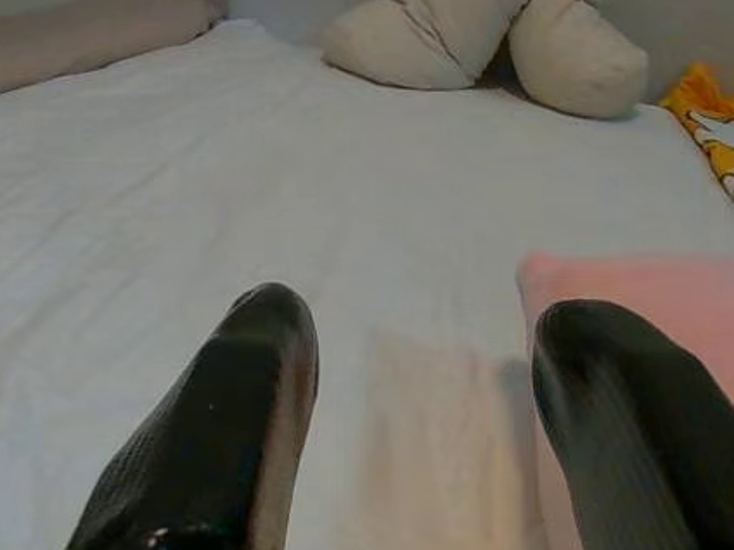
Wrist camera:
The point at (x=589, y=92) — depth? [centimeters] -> 97.4 centimeters
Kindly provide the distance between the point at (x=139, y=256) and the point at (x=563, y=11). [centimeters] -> 73.7 centimeters
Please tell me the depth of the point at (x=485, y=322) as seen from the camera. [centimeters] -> 49.4 centimeters
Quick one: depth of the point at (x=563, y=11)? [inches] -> 38.5 inches
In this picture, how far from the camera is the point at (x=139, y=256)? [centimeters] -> 51.4 centimeters
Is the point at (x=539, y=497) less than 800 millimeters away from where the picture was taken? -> Yes
